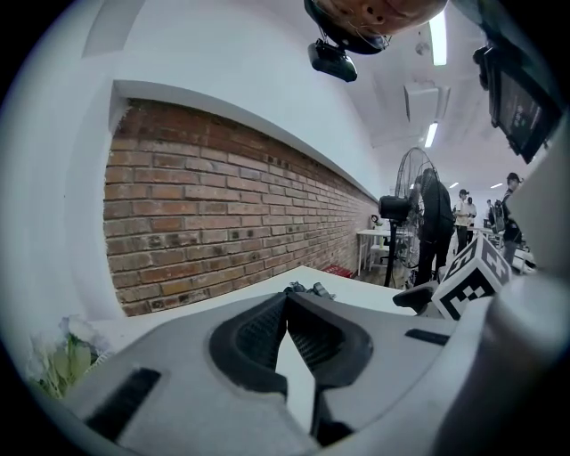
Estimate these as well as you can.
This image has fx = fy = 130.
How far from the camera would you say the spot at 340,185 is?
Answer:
About 57.3 inches
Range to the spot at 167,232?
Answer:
About 15.2 inches
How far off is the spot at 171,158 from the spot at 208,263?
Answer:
About 17.0 inches
